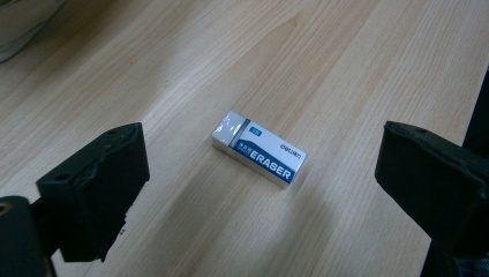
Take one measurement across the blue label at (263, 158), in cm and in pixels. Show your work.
True size ≈ 2.9 cm
Opposite edges: (238, 142), (292, 178)
Size in pixels = √((292 − 238)² + (178 − 142)²) = 65 px
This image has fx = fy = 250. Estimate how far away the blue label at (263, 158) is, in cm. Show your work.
Depth = focal length × true size / size in pixels = 250 × 2.9 / 65 = 11.2 cm
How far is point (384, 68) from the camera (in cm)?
15.4
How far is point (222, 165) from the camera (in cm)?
12.1
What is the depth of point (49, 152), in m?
0.116
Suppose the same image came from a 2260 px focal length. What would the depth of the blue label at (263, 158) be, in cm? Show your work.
Depth = focal length × true size / size in pixels = 2260 × 2.9 / 65 = 100.8 cm
